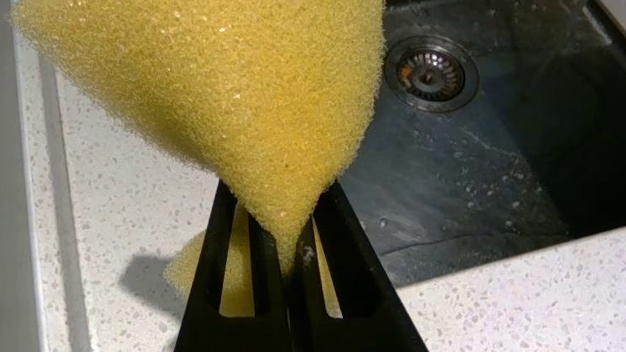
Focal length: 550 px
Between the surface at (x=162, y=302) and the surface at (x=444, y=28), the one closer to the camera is the surface at (x=162, y=302).
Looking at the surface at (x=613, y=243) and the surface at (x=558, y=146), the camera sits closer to the surface at (x=613, y=243).
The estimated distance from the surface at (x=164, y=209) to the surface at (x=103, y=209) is 4 cm.
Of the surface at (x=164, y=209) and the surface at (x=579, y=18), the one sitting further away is the surface at (x=579, y=18).
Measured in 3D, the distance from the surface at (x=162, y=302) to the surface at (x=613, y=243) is 29 cm.
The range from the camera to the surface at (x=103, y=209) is 37 cm.
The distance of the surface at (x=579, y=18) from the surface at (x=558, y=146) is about 20 cm.
